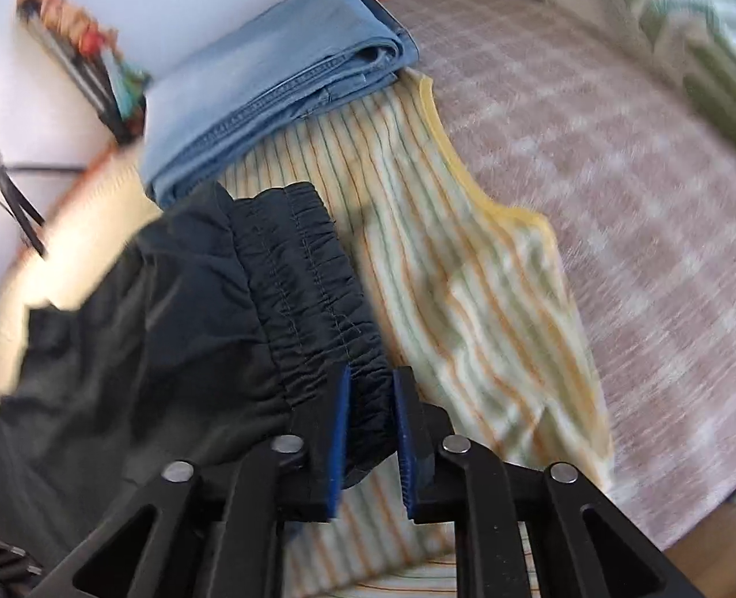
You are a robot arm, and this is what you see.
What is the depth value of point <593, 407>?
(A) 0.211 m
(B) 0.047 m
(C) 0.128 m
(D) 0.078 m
(C)
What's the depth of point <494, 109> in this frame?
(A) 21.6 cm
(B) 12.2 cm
(A)
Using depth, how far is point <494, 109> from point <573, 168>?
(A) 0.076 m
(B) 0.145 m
(A)
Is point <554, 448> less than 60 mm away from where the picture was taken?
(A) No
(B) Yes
(A)
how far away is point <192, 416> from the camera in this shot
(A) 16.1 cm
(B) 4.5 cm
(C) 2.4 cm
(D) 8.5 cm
(A)
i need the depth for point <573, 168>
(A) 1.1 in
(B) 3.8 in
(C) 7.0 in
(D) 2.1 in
(C)
